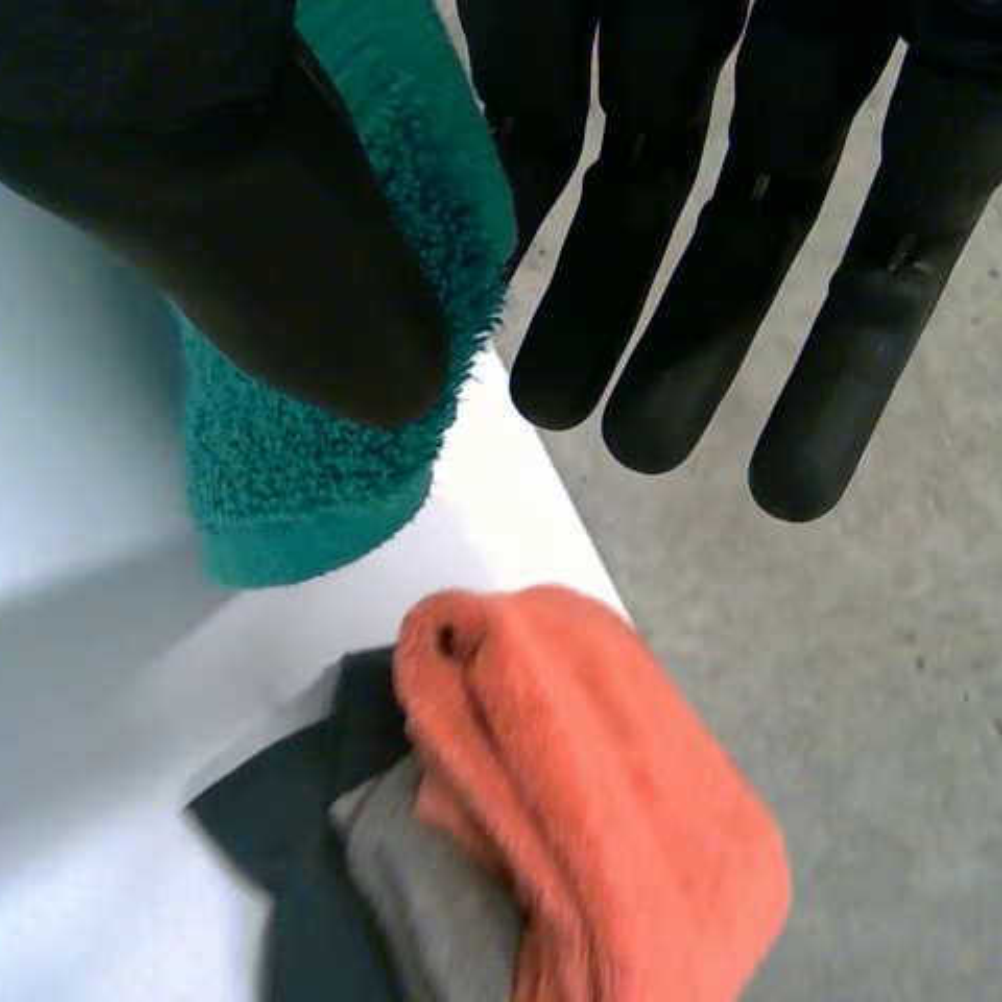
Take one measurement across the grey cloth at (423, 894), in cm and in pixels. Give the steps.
Physical span ≈ 4.5 cm
Edge pixels: (378, 918), (479, 867)
Span in the image = sqrt((479 - 378)^2 + (918 - 867)^2) = 113 px
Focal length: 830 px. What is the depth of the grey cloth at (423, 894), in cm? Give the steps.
Depth = focal length * physical span / span in the image = 830 * 4.5 / 113 = 33.1 cm
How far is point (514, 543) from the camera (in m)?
0.619
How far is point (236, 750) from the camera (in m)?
0.358
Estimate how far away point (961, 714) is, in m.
0.644
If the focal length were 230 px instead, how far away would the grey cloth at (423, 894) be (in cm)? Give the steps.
Depth = focal length * physical span / span in the image = 230 * 4.5 / 113 = 9.2 cm
